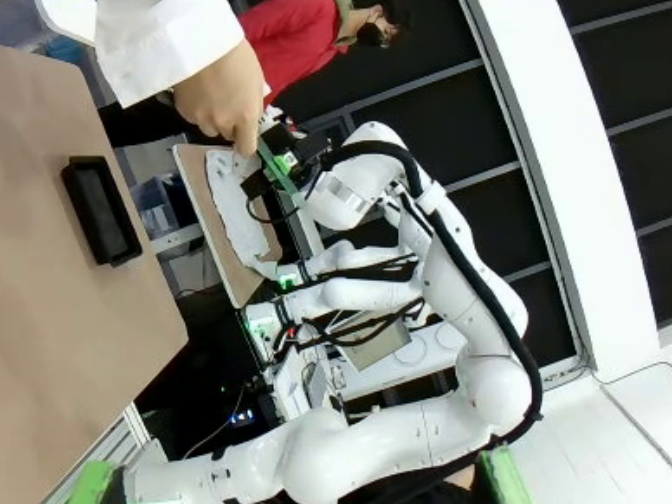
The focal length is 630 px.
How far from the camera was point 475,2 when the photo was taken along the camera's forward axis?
4.485 metres

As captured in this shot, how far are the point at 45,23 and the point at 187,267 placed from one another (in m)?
2.158

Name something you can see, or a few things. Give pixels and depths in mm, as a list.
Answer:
- tray (103, 208): 1012 mm

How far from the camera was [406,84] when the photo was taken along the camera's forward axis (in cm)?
488.3

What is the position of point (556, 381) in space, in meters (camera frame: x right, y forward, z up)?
(1.952, 5.216, -1.117)

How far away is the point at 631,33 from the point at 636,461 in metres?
3.342

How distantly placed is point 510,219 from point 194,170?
3.553 meters

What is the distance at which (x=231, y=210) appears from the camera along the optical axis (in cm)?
241.7

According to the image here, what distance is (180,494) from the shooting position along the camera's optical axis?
997 millimetres

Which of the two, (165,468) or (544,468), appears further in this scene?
(544,468)

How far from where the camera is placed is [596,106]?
4.535 metres

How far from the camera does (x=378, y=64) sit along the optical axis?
15.950ft

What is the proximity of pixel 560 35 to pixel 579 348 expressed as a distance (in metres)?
2.671

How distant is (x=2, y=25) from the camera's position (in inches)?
47.83

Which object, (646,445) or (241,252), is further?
(646,445)

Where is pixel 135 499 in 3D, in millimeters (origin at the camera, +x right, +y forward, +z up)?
(-340, 976, -421)

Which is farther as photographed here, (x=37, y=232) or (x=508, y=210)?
(x=508, y=210)

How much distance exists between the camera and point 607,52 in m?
4.659
